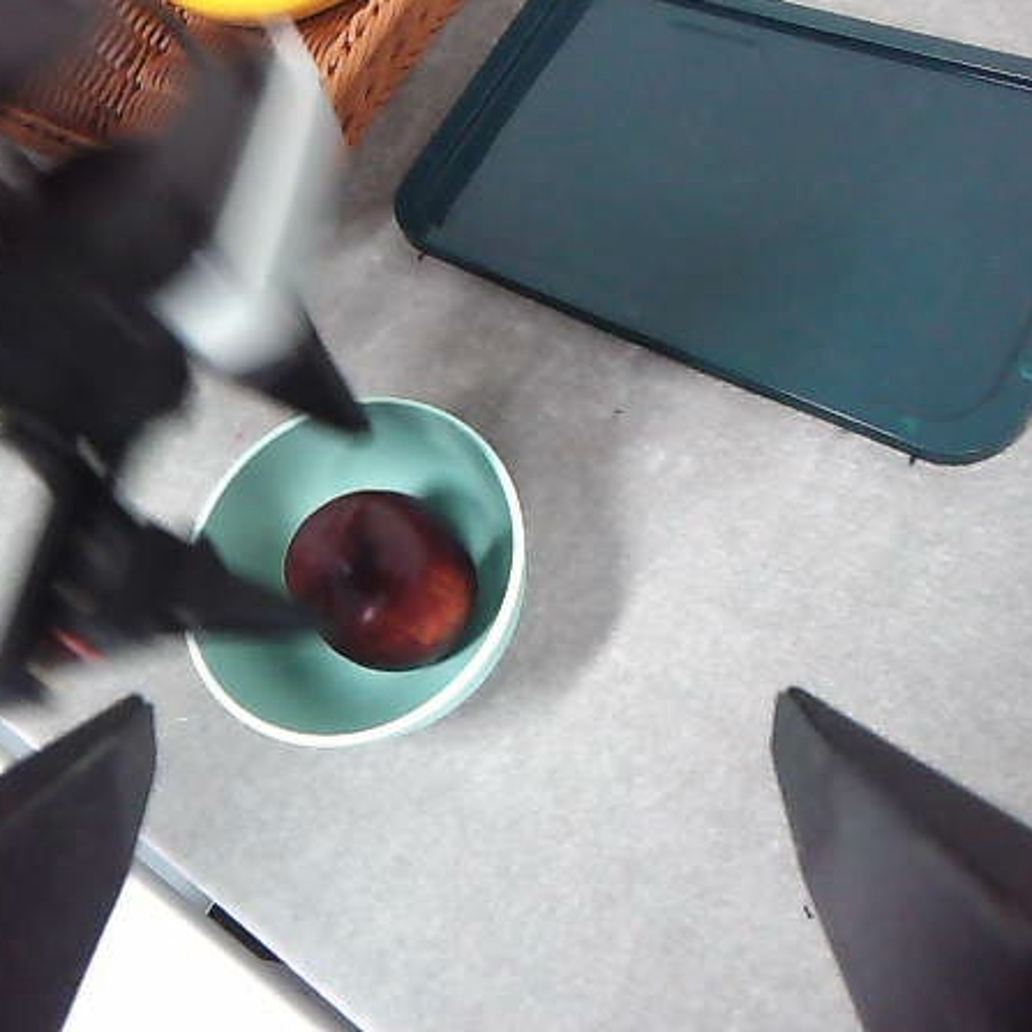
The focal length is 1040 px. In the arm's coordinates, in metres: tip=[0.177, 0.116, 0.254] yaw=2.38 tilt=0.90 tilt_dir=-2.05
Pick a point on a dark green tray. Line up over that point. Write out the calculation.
Dark green tray: at (853, 218)
Spot straight below the gripper: (711, 909)
Gap right in the image ≈ 0.078 m
Gap up in the image ≈ 0.239 m
Image right, in the arm's axes = (cos(yaw), sin(yaw)) = (cos(2.38), sin(2.38)) = (-0.724, 0.690)
Image up, in the arm's axes = (-sin(yaw), cos(yaw)) = (-0.690, -0.724)
Move = gap right · image right + gap up · image up = 0.078 · (-0.724, 0.690) + 0.239 · (-0.690, -0.724) = (-0.221, -0.119) m
Target = tip + move = (0.177, 0.116) + (-0.221, -0.119) = (-0.044, -0.003) m
Distance to move = √((-0.221)² + (-0.119)²) = 0.251 m
Lined up before moving (within 0.02 m)? 0.251 ≥ 0.02, so no
